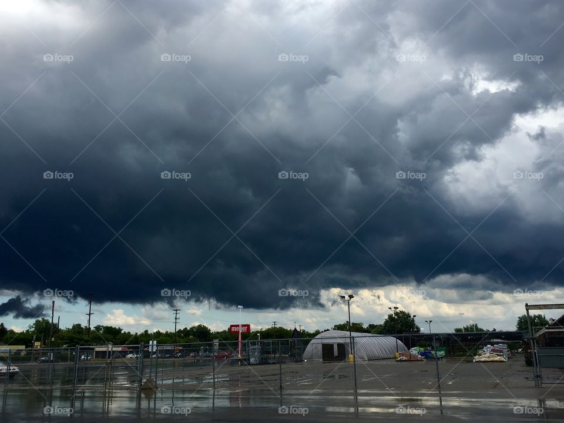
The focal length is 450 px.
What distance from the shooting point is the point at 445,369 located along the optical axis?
3164cm

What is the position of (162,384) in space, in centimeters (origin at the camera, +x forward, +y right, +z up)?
(2231, -588, -852)

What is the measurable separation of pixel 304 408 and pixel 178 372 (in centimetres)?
2605

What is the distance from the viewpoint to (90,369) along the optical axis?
4425 cm

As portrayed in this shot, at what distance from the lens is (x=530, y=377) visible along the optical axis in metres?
22.8

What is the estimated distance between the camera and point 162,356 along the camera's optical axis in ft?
87.5

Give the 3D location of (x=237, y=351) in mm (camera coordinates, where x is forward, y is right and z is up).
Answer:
(65375, -6481, -20205)

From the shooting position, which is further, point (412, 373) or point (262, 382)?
point (412, 373)

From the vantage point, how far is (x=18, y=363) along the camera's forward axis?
2662cm

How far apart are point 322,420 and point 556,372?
22462 mm

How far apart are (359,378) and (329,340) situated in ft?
120

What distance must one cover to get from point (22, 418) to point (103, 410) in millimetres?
2387

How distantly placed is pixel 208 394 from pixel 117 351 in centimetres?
469

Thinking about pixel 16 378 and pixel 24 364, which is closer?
pixel 24 364

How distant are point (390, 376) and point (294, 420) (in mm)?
16452

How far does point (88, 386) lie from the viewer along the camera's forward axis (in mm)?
22438

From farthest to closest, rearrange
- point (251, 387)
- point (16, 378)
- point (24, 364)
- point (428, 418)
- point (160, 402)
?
point (16, 378) > point (24, 364) > point (251, 387) > point (160, 402) > point (428, 418)

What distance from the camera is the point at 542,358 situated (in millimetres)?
18141

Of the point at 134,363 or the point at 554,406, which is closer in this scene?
the point at 554,406

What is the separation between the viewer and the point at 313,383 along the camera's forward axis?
21.8m

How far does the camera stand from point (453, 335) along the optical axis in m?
18.4

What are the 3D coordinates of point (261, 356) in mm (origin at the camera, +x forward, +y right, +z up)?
(43500, -2001, -13952)

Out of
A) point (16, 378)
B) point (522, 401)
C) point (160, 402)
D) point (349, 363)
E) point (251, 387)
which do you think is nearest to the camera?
point (522, 401)
